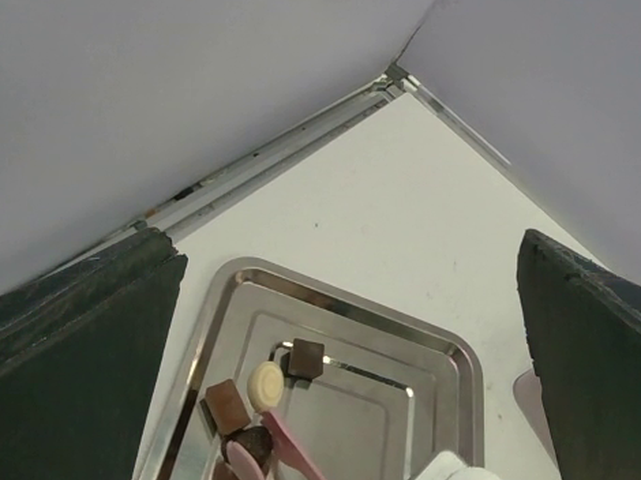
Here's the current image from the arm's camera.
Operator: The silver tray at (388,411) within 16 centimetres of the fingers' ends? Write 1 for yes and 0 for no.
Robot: 0
